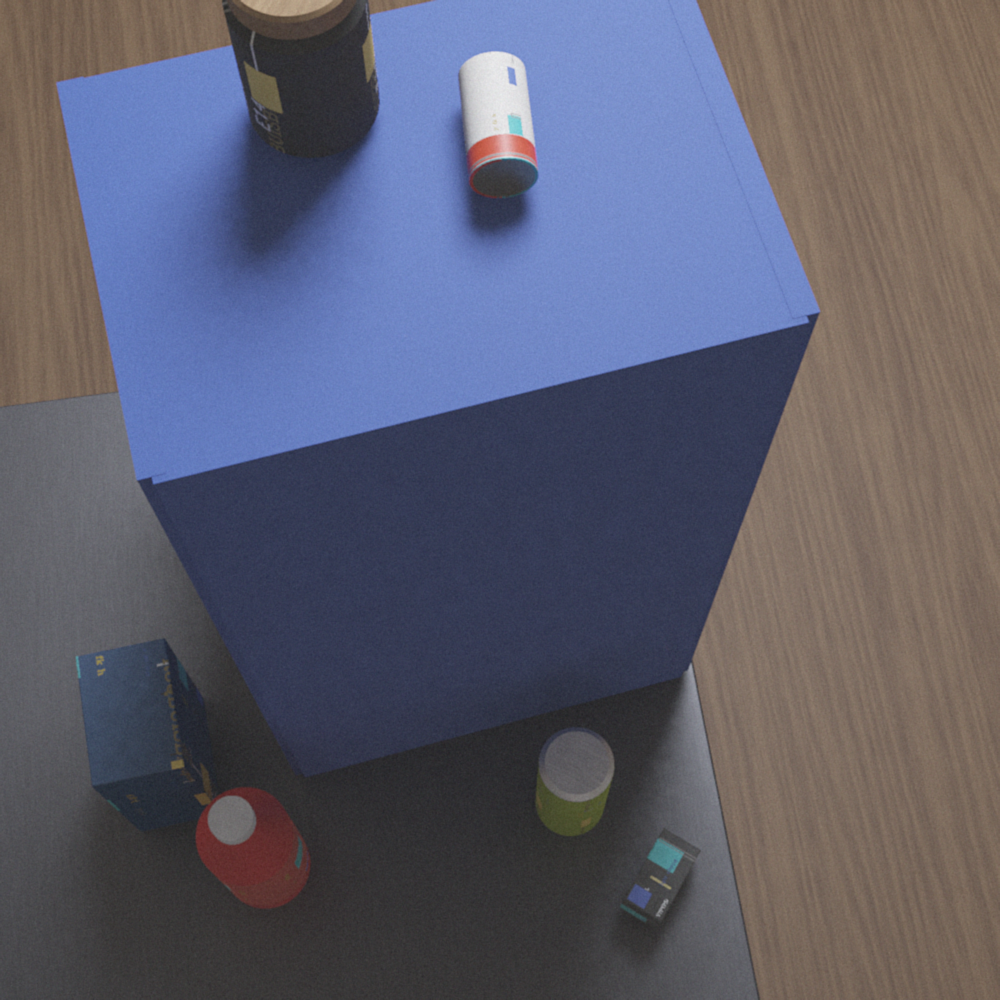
- Pick the nearer of the battery at x=497, y=125 and the can at x=573, y=780. Answer in JSON.
- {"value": "battery"}
- What's the distance between the battery at x=497, y=125 and the box at x=146, y=734? Report lengths in cm. Answer in JSON.
- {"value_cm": 54.5}
- Depth of the point at x=294, y=888 from the viewer? Report lengths in cm. Answer in JSON.
- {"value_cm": 119.3}
- The box at x=146, y=734 and the point at x=794, y=720: which of them is farther from the lens? Answer in JSON.
- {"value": "point at x=794, y=720"}
- depth of the bottle at x=253, y=847
Report lengths in cm. Answer in JSON.
- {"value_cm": 108.0}
- Estimate depth: the point at x=299, y=767. Report lengths in cm. Answer in JSON.
- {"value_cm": 123.2}
